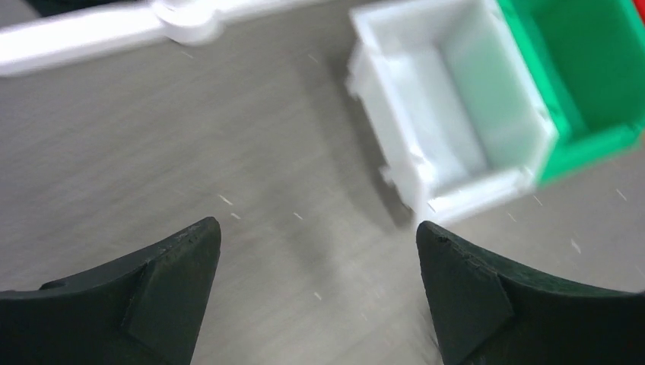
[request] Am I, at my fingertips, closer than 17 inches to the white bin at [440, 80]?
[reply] yes
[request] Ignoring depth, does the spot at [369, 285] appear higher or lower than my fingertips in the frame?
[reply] lower
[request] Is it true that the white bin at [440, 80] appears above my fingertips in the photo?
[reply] yes
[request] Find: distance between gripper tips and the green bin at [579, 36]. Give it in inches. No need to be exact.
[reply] 14
